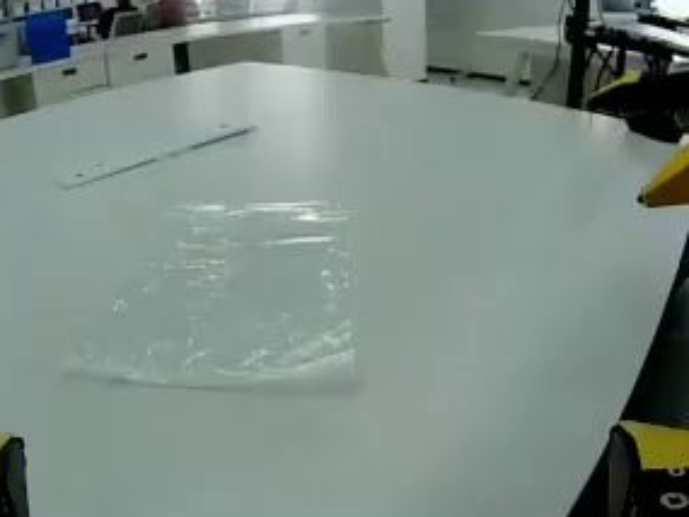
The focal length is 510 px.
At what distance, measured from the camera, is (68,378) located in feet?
0.851

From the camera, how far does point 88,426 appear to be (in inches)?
9.03

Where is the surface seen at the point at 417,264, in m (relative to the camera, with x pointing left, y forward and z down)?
(-0.053, 0.372, 0.005)

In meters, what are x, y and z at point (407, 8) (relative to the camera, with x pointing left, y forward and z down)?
(-0.629, 4.459, -2.371)

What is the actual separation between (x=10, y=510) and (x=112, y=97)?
3.653 ft

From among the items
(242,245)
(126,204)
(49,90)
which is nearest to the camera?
(242,245)

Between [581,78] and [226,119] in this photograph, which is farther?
[581,78]

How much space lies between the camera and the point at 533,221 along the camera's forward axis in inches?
16.92

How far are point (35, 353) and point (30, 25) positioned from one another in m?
2.507

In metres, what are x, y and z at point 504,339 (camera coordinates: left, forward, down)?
(-0.094, 0.292, 0.049)

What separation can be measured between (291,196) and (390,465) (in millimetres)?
317

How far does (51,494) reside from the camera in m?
0.189

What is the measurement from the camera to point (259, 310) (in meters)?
0.324

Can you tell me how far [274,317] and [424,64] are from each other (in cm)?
492.9

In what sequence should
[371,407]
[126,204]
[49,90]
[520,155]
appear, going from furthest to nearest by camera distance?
[49,90]
[520,155]
[126,204]
[371,407]

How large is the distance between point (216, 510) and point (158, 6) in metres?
4.971

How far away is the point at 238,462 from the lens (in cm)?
21.8

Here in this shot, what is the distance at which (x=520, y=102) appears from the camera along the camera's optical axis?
2.787 ft

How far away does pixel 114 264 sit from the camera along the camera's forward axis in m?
0.376

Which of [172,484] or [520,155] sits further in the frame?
[520,155]

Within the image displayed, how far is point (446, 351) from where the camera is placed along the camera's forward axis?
286mm

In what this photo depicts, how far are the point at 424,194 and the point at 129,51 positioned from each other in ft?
7.855

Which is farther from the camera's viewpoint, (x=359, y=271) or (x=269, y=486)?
(x=359, y=271)
